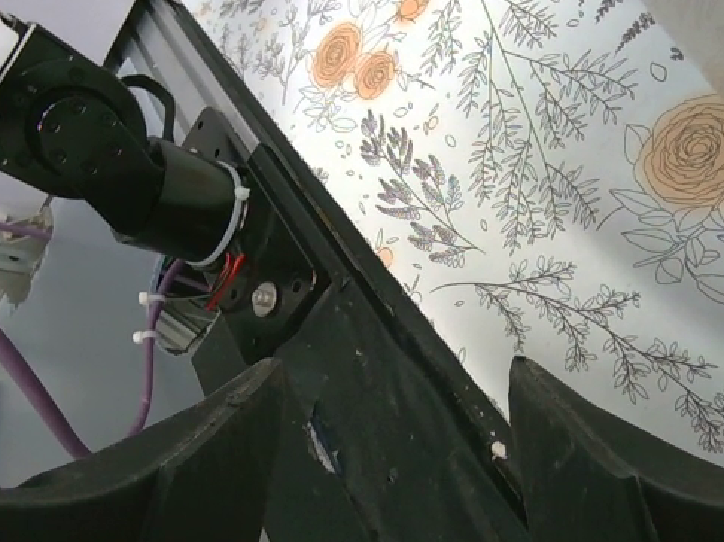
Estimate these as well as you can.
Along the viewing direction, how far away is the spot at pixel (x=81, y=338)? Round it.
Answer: 0.50 m
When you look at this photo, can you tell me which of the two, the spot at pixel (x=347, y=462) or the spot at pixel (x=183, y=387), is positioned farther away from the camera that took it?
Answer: The spot at pixel (x=183, y=387)
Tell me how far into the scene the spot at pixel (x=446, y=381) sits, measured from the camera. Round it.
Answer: 0.24 m
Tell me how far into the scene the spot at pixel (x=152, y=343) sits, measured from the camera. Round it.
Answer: 0.41 m
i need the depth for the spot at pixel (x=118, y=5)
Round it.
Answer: 0.56 m
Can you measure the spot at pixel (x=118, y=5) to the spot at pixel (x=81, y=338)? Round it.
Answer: 0.31 m
